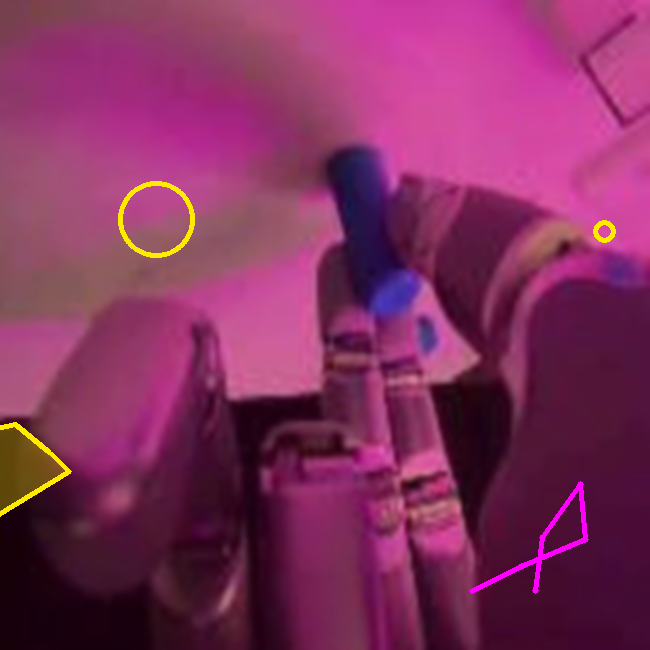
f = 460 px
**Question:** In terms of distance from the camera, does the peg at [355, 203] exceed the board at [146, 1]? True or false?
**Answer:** true

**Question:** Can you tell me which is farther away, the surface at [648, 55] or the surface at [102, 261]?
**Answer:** surface at [102, 261]

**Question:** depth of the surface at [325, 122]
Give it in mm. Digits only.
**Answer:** 131

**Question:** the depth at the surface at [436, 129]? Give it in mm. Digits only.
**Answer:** 142

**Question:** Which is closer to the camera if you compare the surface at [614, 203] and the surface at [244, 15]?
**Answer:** surface at [244, 15]

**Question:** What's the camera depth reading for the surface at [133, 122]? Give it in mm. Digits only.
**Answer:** 113

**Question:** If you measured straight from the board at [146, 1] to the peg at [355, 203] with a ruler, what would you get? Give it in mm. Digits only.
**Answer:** 65

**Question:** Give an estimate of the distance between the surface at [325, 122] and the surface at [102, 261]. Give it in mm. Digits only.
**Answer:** 79

